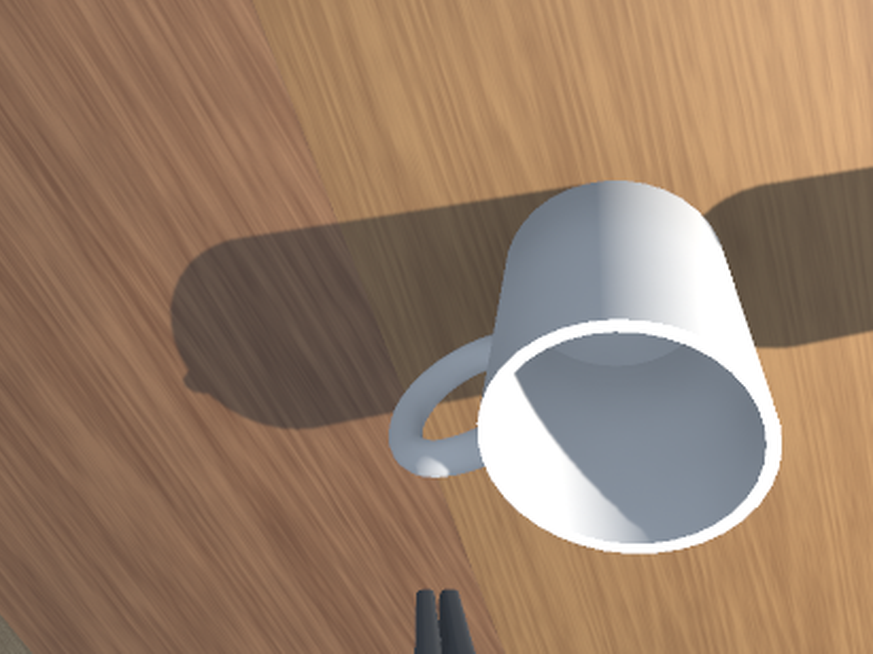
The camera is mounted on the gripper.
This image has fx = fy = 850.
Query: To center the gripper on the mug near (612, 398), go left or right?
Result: right
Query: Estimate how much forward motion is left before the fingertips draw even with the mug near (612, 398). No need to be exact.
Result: 13 cm
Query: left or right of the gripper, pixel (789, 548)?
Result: right
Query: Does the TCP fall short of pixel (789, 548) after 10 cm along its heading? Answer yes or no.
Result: yes
